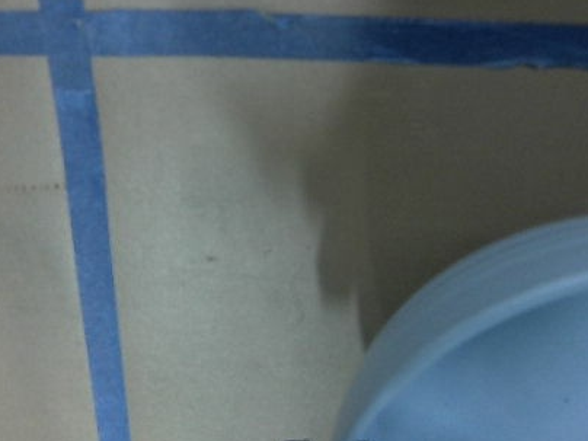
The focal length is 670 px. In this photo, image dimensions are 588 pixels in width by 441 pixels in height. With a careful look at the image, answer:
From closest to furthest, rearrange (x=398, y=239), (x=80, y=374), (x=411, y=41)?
(x=411, y=41) < (x=398, y=239) < (x=80, y=374)

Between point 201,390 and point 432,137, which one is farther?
point 201,390

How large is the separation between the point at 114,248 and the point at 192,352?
0.129 ft

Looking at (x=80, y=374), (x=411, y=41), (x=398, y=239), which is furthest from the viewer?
(x=80, y=374)

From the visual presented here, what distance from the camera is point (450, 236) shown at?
0.175 meters

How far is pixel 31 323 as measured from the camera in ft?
0.624

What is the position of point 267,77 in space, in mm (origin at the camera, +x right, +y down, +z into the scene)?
(-6, -33, 156)

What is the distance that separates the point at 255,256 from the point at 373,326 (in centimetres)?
3.9

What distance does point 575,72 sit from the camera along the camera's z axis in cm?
15.5

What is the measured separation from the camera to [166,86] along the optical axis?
6.21 inches

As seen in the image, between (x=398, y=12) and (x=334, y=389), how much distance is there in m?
0.108

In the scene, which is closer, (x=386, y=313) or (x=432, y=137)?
(x=432, y=137)

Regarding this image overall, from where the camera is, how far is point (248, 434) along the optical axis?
0.209 meters

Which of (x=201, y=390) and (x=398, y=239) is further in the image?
(x=201, y=390)

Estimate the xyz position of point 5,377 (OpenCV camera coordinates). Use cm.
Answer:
(-8.7, 4.7, 20.0)

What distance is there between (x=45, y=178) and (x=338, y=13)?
8.2 cm

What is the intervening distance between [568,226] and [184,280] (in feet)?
0.325

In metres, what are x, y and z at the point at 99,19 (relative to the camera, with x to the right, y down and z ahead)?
(-0.043, -0.045, 0.151)

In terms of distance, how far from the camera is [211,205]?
0.172 m

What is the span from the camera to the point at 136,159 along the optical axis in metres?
0.166

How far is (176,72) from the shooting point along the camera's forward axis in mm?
156

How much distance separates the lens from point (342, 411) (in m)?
0.157

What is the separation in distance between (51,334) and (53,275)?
2.0 centimetres
